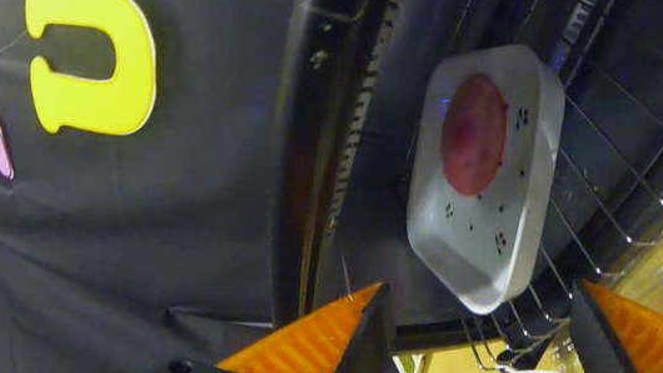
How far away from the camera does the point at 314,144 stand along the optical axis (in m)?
0.112

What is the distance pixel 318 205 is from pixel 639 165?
146 millimetres

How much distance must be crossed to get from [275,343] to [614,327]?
0.330ft

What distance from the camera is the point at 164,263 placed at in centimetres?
87.9

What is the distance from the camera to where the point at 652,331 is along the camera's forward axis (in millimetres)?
83

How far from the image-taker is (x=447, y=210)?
25.9 centimetres

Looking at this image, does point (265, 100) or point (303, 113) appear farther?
point (265, 100)

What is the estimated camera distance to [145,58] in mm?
572

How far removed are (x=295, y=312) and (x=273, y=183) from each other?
9.4 centimetres

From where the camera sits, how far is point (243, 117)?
0.633 meters

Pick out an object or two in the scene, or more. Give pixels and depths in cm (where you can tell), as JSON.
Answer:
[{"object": "white dish", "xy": [485, 179], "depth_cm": 21.6}, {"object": "wire rack", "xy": [626, 154]}]

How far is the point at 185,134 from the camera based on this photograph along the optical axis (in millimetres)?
661

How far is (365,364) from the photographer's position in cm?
11.3

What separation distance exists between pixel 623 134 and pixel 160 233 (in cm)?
85.9

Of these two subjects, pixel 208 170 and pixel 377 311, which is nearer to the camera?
pixel 377 311

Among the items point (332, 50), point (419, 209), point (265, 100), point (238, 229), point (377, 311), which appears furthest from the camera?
point (238, 229)

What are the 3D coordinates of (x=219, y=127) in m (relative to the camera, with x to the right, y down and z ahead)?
(-0.191, -0.101, 0.647)

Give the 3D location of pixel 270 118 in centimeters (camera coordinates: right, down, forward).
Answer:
(-10.1, -11.8, 63.5)
